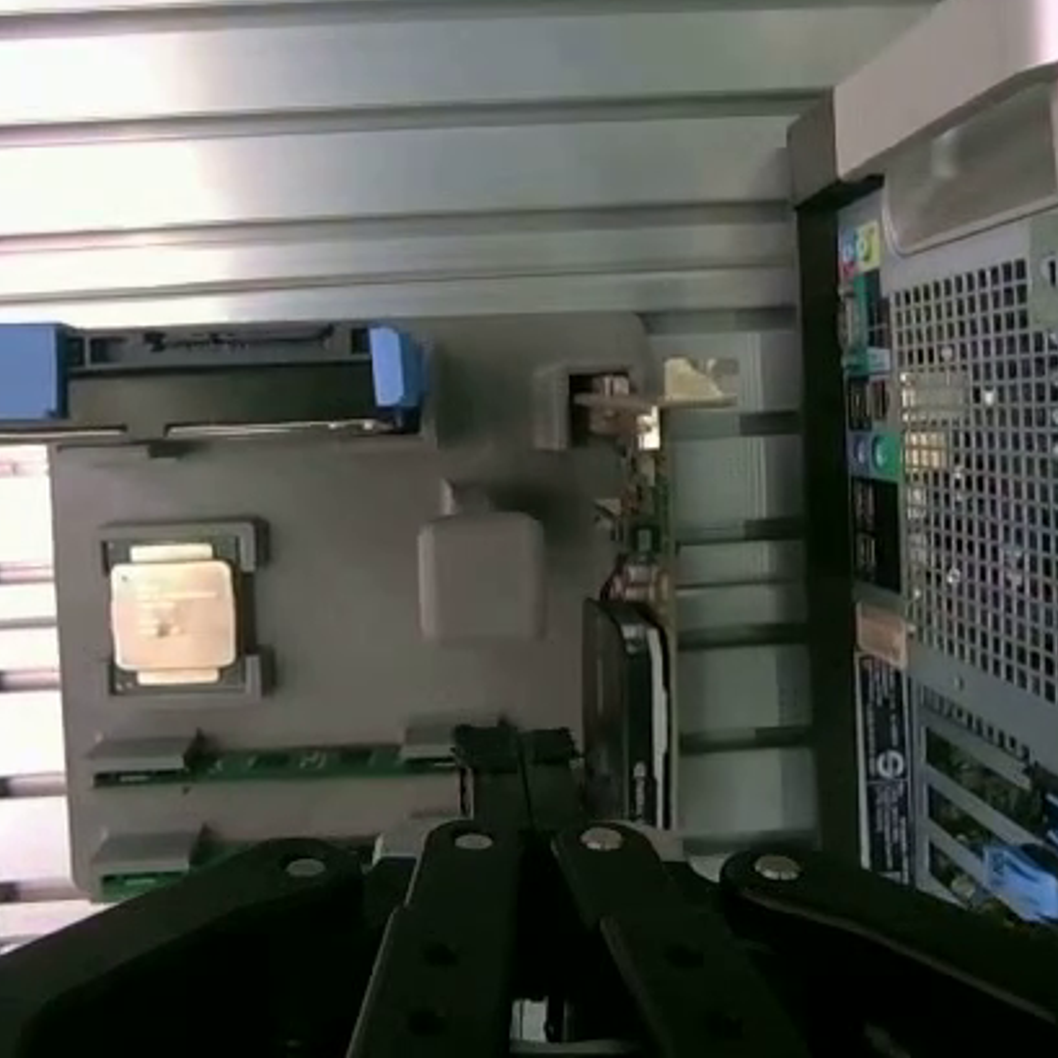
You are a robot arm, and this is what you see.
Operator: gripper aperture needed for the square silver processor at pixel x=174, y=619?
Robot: 44 millimetres
